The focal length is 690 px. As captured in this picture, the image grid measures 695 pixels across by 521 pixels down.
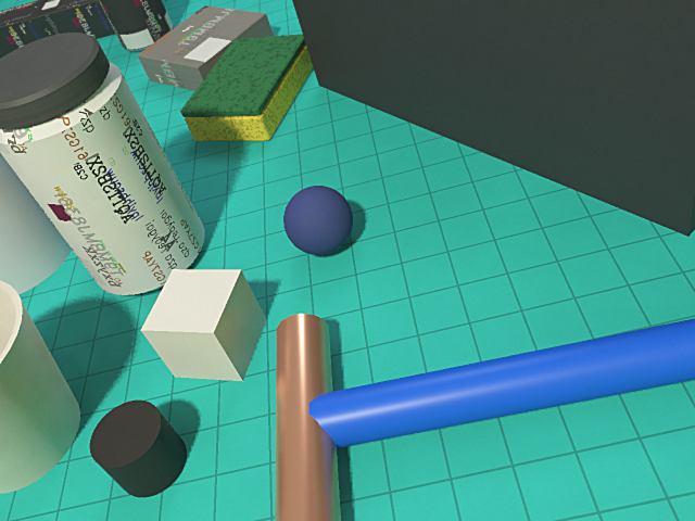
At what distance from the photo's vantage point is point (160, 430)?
308mm

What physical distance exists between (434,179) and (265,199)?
4.41 inches

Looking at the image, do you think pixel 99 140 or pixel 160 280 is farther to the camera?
pixel 160 280

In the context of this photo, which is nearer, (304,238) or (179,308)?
(179,308)

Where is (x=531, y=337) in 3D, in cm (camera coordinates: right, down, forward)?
(8.8, 3.6, 32.9)

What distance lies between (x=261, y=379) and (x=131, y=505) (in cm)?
8.3

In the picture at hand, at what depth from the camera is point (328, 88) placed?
1.742ft

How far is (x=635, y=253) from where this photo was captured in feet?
1.145

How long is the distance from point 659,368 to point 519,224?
12.5 centimetres

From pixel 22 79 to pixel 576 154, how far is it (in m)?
0.286

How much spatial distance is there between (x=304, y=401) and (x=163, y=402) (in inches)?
3.69

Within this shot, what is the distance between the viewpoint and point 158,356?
14.97 inches

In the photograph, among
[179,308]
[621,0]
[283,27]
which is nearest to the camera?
[621,0]

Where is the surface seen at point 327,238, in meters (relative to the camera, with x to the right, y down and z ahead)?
(-0.011, -0.012, 0.380)

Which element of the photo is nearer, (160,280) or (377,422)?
(377,422)

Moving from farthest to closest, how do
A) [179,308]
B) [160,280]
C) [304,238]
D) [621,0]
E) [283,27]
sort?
[283,27] > [160,280] > [304,238] > [179,308] > [621,0]

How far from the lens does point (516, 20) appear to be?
0.344m

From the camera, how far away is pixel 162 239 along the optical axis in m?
0.396

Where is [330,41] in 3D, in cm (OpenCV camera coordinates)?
(-1.2, -15.4, 48.7)

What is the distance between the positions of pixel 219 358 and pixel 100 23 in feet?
1.635

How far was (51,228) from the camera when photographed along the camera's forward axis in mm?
451

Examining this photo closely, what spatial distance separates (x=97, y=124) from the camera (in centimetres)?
34.2

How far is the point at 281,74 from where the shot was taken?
511mm
